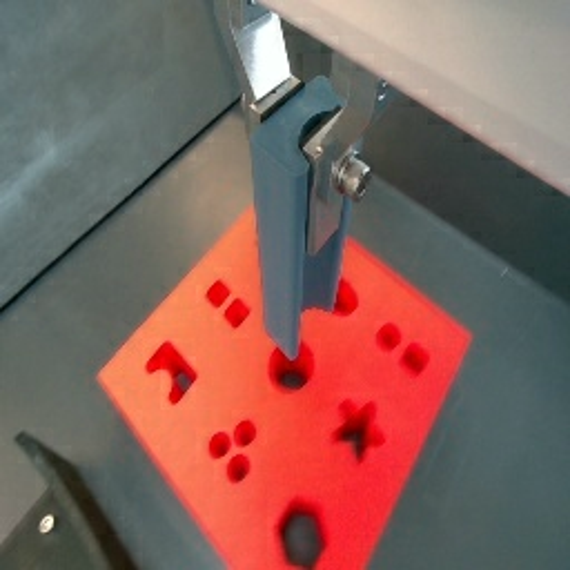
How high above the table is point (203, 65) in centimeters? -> Its height is 4.0 cm.
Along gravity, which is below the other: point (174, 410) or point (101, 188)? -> It's point (101, 188).
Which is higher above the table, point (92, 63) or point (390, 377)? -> It's point (92, 63).
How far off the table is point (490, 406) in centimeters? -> Its height is 0.0 cm.
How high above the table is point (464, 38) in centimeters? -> Its height is 28.6 cm.
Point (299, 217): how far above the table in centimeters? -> It's 22.4 cm up.
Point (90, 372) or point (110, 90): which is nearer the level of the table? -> It's point (90, 372).
